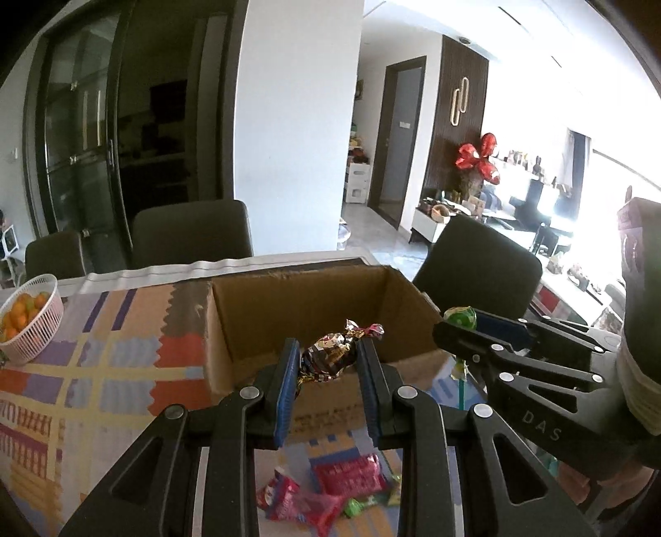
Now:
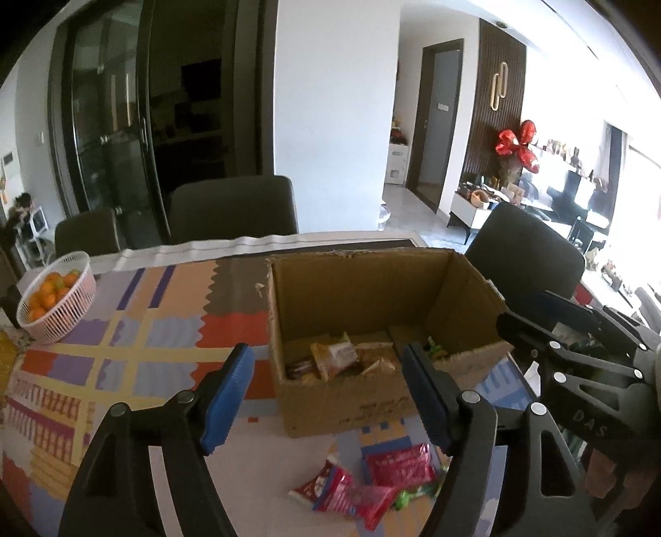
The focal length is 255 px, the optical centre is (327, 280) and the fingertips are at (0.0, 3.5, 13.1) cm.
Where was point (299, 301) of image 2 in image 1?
[242, 322]
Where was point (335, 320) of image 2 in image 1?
[278, 339]
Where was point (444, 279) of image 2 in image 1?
[383, 294]
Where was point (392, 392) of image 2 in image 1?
[326, 403]
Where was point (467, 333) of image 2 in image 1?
[408, 344]
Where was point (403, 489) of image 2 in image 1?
[352, 498]
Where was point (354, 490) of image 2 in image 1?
[302, 499]
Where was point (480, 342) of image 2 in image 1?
[418, 351]
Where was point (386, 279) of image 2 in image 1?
[322, 298]
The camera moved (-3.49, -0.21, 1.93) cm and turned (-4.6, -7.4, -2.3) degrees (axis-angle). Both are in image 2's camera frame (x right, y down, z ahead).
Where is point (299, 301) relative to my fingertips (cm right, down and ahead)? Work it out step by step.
In image 1: (242, 322)
Lens distortion: too large to triangulate
Estimated depth ≈ 30.2 cm
Right of the camera = (x - centre x) × depth / focal length = (299 - 327) × 30.2 / 255 = -3.3 cm
Down from the camera = (y - centre y) × depth / focal length = (301 - 280) × 30.2 / 255 = 2.5 cm
From the fingertips = (right, down, depth) - fingertips = (-3.3, 2.5, 30.2) - (0.0, 3.5, 13.1) = (-3.3, -1.0, 17.1) cm
Between the fingers? no
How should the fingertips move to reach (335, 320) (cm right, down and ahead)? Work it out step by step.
In image 1: (278, 339)
Lens distortion: small
With the camera's turn undone = (278, 339) rotated by (4.6, 7.4, 2.3) degrees = (310, 316)
Shift in x = 310 - 335 = -25 px
Pixels from centre = 310 - 327 = -17 px
Depth = (focal length × move right - pixels from centre × move ahead) / shift = (255 × (-3.49) - (-17) × 1.93) / (-25) = (-889.95 - (-32.81)) / (-25) = -857.14 / (-25) = 34.3 cm
Right of the camera = (x - centre x) × depth / focal length = (335 - 327) × 34.3 / 255 = 1.1 cm
Down from the camera = (y - centre y) × depth / focal length = (320 - 280) × 34.3 / 255 = 5.4 cm
From the fingertips = (right, down, depth) - fingertips = (1.1, 5.4, 34.3) - (0.0, 3.5, 13.1) = (1.1, 1.9, 21.2) cm
Between the fingers? no
